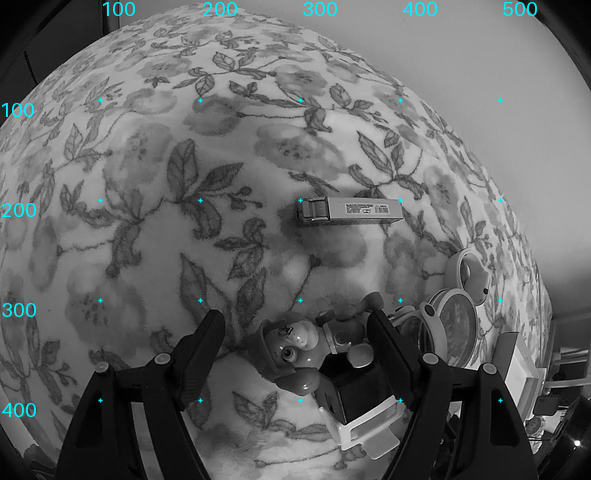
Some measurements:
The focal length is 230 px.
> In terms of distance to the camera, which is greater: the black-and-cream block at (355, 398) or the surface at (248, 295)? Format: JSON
{"result": "surface at (248, 295)"}
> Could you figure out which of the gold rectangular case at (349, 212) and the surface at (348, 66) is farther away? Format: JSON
{"result": "surface at (348, 66)"}
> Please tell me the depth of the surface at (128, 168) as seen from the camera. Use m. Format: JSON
{"result_m": 0.131}
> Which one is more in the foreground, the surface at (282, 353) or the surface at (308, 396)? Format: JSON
{"result": "surface at (282, 353)"}
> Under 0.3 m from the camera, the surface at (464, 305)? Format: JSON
{"result": true}
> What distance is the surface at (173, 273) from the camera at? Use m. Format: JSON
{"result_m": 0.125}
